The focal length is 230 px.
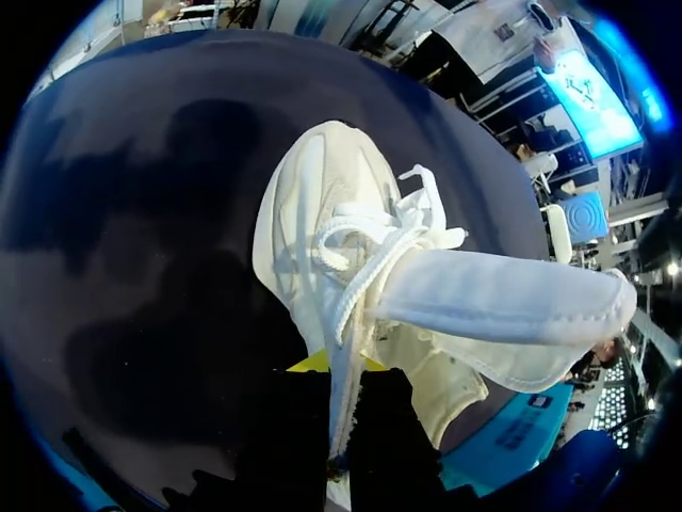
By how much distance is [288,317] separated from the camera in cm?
16.3

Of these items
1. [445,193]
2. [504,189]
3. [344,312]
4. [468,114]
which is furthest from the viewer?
[468,114]

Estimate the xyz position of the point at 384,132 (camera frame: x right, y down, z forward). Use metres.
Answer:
(0.055, -0.157, 0.239)

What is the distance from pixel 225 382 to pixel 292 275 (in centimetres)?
9.9

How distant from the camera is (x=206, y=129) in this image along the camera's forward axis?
0.504 feet

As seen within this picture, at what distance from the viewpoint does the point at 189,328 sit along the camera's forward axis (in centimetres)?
13.1

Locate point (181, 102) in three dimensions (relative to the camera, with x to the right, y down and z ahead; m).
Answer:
(-0.161, -0.161, 0.143)

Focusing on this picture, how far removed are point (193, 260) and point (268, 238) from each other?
0.200ft

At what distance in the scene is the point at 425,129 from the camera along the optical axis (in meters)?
0.28

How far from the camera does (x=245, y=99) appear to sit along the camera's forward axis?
0.17 meters

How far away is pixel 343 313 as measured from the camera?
9.6 cm

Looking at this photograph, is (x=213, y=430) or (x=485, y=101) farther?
(x=485, y=101)

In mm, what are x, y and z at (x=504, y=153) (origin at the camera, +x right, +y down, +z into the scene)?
(464, -303, 451)

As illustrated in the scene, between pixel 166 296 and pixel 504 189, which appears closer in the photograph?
pixel 166 296

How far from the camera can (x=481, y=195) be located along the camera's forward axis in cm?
31.7

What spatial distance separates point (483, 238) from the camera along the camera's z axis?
29.6 cm

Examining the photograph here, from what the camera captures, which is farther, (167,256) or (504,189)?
(504,189)

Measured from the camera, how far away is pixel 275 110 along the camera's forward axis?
18.5 cm

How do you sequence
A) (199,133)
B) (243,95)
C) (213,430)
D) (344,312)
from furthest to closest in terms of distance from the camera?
(243,95) > (199,133) > (213,430) > (344,312)

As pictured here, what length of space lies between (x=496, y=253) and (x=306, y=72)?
1.283 feet

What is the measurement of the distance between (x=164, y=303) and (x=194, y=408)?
0.08 m

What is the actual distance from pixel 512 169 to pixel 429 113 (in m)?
0.36

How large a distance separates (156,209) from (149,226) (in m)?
0.01
